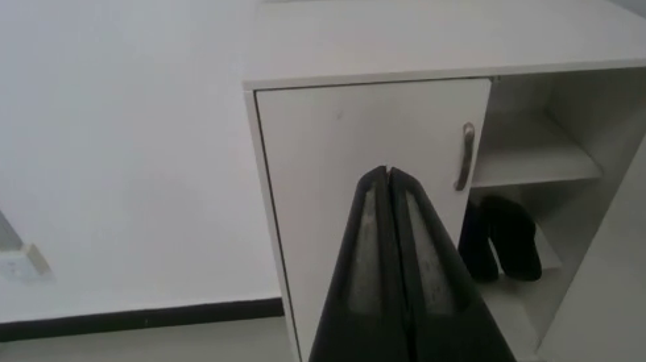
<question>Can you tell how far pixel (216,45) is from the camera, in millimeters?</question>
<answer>roughly 700 mm</answer>
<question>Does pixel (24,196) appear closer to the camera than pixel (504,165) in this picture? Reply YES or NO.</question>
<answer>NO</answer>
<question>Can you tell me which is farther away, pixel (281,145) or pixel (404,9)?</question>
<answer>pixel (404,9)</answer>
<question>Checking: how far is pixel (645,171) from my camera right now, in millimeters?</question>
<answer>roughly 538 mm</answer>
